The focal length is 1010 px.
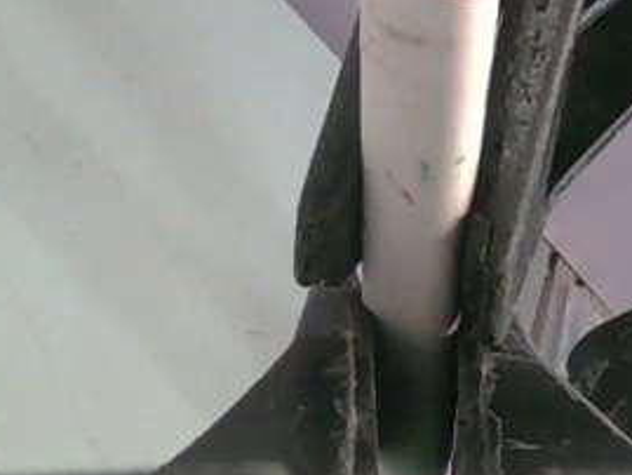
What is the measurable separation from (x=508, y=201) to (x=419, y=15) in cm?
2.8

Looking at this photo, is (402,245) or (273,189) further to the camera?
(273,189)

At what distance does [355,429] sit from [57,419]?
30.1 centimetres

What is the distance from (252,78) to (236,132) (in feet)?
0.19

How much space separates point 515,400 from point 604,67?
3.01 inches

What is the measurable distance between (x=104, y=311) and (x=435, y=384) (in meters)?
0.33

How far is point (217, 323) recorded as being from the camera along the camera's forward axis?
0.46 m

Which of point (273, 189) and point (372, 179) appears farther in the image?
point (273, 189)

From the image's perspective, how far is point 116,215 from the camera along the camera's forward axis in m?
0.45

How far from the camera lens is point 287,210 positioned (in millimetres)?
551

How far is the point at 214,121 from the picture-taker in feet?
1.81

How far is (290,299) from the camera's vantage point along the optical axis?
1.664 ft

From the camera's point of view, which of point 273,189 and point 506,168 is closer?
point 506,168

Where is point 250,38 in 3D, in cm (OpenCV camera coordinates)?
(-4.0, -12.5, 63.5)

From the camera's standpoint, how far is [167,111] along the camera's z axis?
526 mm

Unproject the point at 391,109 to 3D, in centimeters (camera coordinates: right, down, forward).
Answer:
(0.7, -1.2, 9.6)

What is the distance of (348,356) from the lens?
0.349 feet

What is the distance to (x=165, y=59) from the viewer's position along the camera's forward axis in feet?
1.81

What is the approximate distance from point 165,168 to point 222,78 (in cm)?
10.2

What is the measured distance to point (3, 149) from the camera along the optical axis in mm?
431

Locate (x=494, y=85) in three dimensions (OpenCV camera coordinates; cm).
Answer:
(2.0, -1.7, 11.0)
